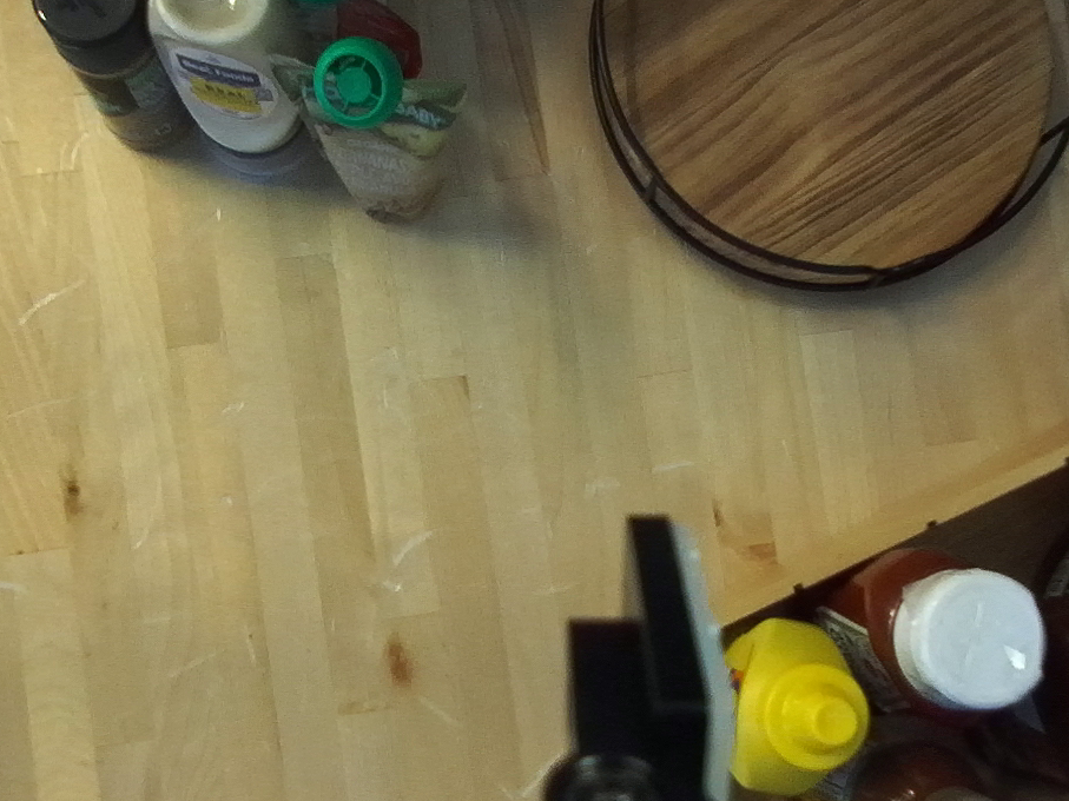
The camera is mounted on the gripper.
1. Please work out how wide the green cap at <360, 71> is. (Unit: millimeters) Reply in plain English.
The real-world width of the green cap at <360, 71> is close to 34 millimetres.
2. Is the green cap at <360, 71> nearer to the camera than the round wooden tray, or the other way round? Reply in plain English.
Of the green cap at <360, 71> and the round wooden tray, the one nearer the lens is the green cap.
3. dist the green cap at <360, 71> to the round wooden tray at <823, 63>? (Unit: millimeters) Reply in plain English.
The direct distance between the green cap at <360, 71> and the round wooden tray at <823, 63> works out to 261 millimetres.
